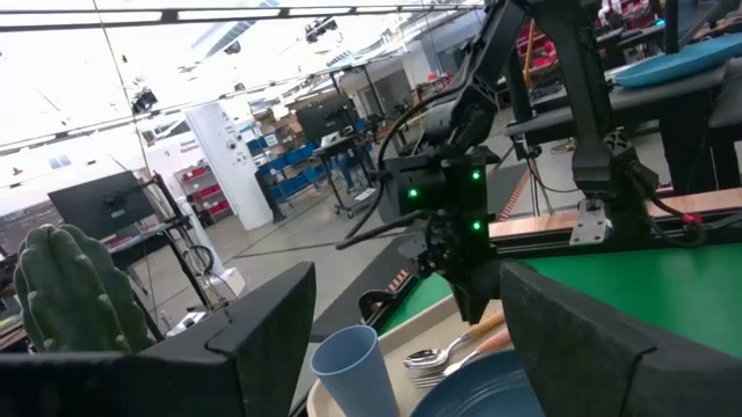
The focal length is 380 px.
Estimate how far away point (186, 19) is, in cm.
277.4
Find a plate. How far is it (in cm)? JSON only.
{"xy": [485, 389], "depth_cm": 46.3}
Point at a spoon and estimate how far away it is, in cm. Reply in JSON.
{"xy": [423, 363], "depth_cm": 54.3}
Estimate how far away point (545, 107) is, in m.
1.076
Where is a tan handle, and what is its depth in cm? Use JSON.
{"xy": [499, 341], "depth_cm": 53.4}
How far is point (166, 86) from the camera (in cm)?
460.7
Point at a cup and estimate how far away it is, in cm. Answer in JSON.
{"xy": [369, 394], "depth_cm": 43.2}
